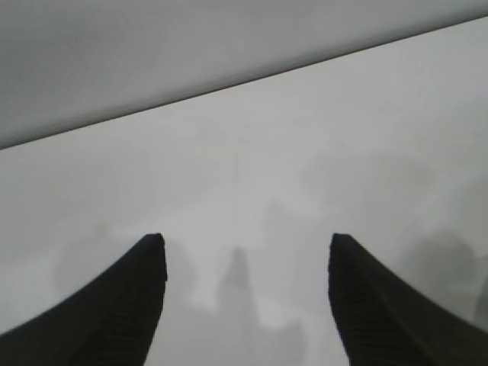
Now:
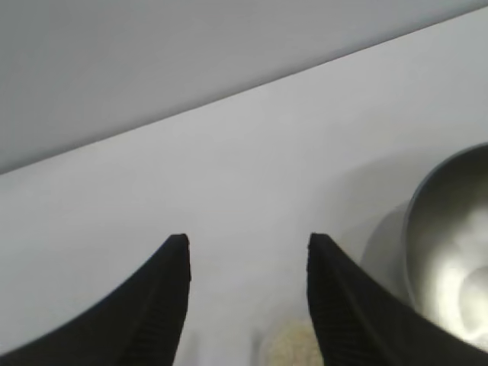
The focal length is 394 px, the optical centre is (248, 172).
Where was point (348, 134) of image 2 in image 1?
[385, 178]
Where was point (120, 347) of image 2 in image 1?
on the gripper
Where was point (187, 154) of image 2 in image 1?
[164, 188]
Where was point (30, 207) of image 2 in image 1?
out of view
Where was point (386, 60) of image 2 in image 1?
[441, 65]
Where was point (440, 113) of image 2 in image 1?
out of view
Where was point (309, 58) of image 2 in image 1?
[342, 44]
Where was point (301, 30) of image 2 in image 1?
[345, 10]
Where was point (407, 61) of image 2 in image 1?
[467, 70]
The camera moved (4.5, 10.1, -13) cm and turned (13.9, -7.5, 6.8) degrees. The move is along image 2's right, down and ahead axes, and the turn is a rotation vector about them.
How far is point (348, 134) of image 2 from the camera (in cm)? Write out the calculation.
Same point in image 1: (385, 178)
Lens distortion: small
With the camera's turn undone = (385, 178) rotated by (-13.9, 7.5, -6.8) degrees = (457, 258)
Disparity in y = 258 - 134 = 124 px
Pixels from centre = 258 - 172 = 86 px
Depth = (focal length × move down - pixels from centre × move ahead) / disparity = (394 × 10.1 - 86 × (-13)) / 124 = (3979.4 - (-1118)) / 124 = 5097.4 / 124 = 41.1 cm
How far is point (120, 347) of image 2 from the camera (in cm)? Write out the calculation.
Same point in image 1: it moves with the camera, so can't triangulate
Depth ≈ 6.5 cm
